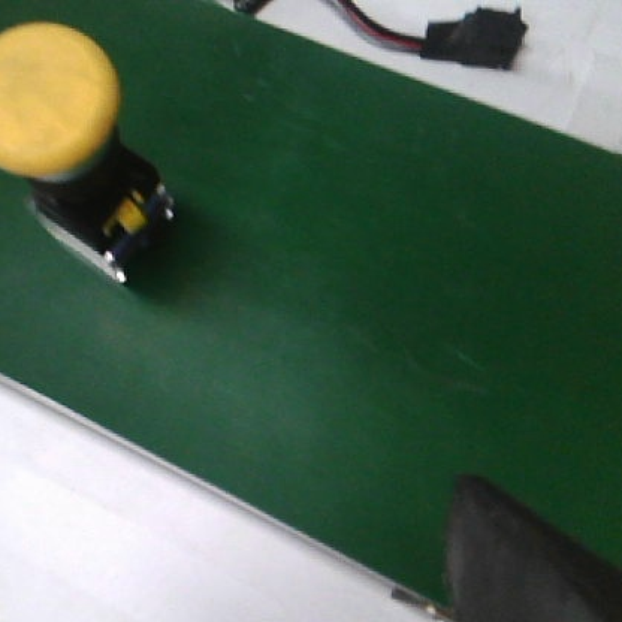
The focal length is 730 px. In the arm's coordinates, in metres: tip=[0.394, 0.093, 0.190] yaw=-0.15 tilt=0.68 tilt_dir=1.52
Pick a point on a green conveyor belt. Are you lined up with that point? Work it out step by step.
Green conveyor belt: pixel (411, 287)
Where the gripper would land if it went straight down: (267, 568)
Gap right in the picture ≈ 0.051 m
Gap up in the picture ≈ 0.080 m
Picture right, in the arm's axes = (cos(yaw), sin(yaw)) = (cos(-0.15), sin(-0.15)) = (0.989, -0.149)
Picture up, in the arm's axes = (-sin(yaw), cos(yaw)) = (0.149, 0.989)
Move = gap right × picture right + gap up × picture up = 0.051 × (0.989, -0.149) + 0.080 × (0.149, 0.989) = (0.062, 0.072) m
Target = tip + move = (0.394, 0.093) + (0.062, 0.072) = (0.456, 0.165) m
Distance to move = √(0.062² + 0.072²) = 0.095 m
Lined up (within 0.02 m)? 0.095 ≥ 0.02, so no
